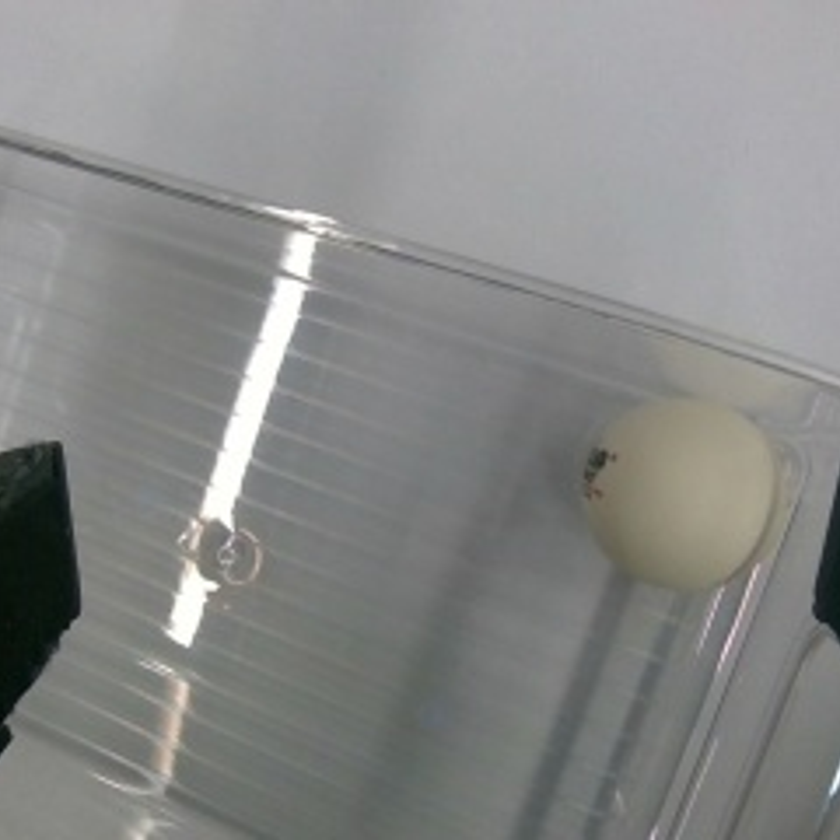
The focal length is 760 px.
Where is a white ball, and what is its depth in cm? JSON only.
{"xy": [680, 470], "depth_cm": 14.6}
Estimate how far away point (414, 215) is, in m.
0.203
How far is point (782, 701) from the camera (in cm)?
18.6
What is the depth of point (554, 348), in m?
0.196
